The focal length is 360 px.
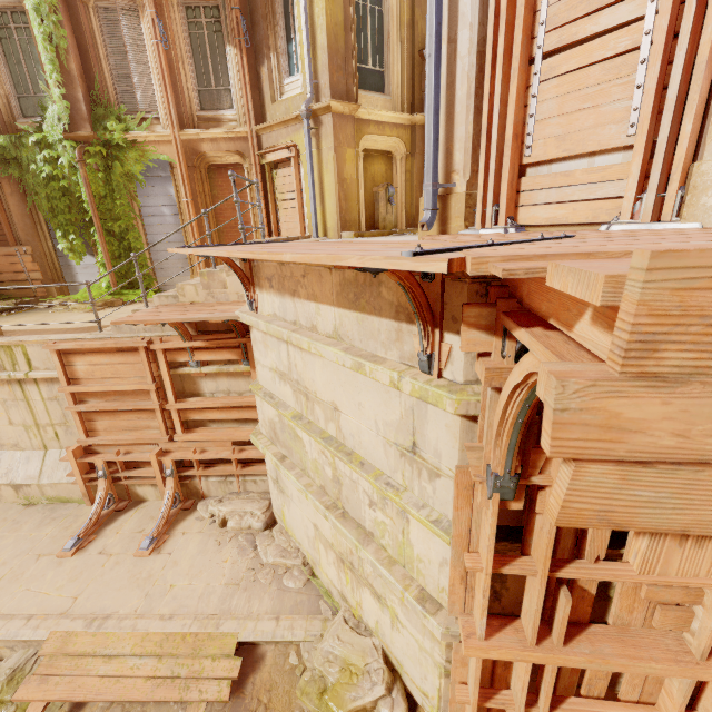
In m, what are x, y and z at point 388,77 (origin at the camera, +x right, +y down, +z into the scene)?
(0.91, -7.75, 9.91)

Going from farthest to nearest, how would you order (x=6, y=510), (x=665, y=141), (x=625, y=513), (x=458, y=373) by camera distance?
(x=6, y=510) → (x=665, y=141) → (x=458, y=373) → (x=625, y=513)

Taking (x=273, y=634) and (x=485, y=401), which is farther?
(x=273, y=634)

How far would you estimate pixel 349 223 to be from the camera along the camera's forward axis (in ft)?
32.1

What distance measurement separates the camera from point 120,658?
4.78 metres

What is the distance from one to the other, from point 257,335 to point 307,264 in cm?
206

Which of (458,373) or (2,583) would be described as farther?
(2,583)

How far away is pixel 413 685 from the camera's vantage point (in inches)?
159

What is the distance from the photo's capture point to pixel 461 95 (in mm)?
3959

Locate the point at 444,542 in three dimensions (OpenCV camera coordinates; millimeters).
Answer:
(744, 1568, 2996)

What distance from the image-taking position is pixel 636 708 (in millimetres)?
3053

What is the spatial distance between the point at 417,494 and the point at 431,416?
867 millimetres

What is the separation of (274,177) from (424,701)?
12.0 metres

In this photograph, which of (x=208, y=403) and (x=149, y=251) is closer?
(x=208, y=403)

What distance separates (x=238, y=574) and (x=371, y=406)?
441 centimetres

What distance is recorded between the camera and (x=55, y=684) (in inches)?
180

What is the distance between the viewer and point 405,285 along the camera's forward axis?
2.32 meters

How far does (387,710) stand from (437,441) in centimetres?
341

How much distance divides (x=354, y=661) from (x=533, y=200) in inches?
227

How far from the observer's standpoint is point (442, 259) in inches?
52.7

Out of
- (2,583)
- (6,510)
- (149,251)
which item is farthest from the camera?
(149,251)

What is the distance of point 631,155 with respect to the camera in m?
3.18

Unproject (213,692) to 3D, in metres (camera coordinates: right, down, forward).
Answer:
(-1.78, 4.18, 4.42)
